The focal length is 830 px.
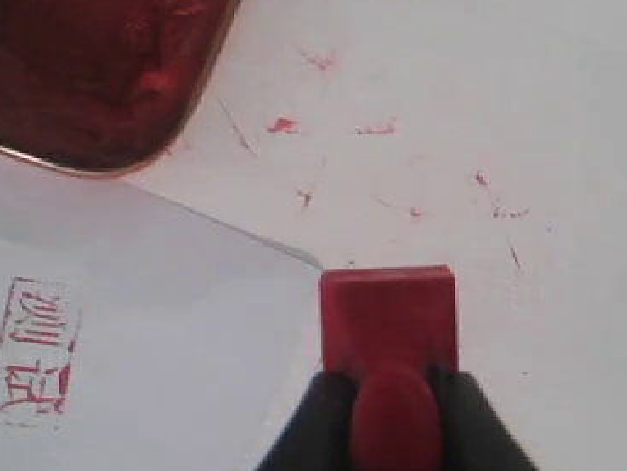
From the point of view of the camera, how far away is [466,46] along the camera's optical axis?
0.871ft

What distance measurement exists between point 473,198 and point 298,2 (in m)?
0.082

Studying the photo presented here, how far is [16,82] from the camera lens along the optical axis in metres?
0.233

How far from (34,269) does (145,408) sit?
0.050 meters

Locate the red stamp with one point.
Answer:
[386, 318]

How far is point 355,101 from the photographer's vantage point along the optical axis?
259mm

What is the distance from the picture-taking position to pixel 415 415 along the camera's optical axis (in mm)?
99

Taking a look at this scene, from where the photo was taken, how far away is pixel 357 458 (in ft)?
0.323

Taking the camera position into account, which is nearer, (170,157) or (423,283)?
(423,283)

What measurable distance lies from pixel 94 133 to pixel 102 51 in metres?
0.025

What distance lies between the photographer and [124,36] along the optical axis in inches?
9.49

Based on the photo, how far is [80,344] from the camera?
9.63 inches

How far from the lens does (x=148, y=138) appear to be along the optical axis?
9.19 inches

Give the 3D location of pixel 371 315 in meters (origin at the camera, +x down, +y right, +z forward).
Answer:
(0.011, 0.008, 0.118)

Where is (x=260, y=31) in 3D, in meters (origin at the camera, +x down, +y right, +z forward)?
(-0.062, -0.016, 0.255)

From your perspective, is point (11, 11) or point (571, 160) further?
point (571, 160)

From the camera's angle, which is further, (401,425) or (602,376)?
(602,376)

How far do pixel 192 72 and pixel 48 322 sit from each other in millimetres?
81
